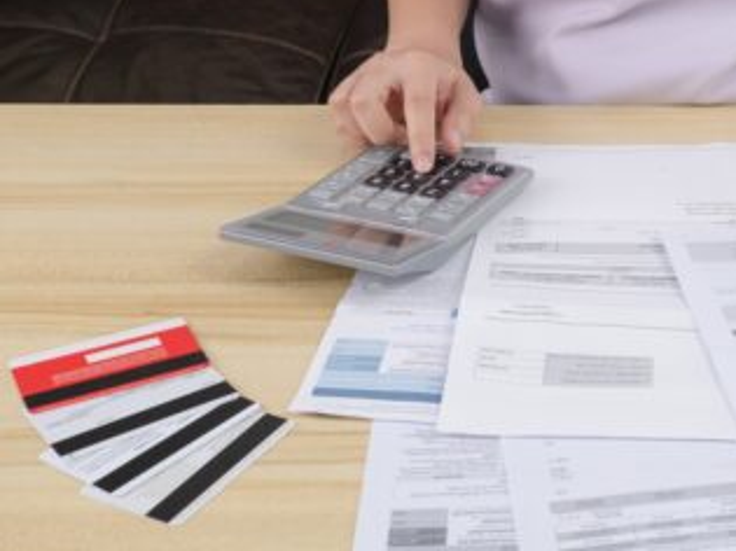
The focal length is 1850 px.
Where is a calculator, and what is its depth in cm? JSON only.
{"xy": [389, 211], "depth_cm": 101.0}
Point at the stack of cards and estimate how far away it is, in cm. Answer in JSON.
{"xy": [143, 419], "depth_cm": 87.3}
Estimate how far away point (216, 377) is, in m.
0.90
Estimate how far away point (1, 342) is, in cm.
92.7
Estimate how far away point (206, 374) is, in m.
0.90
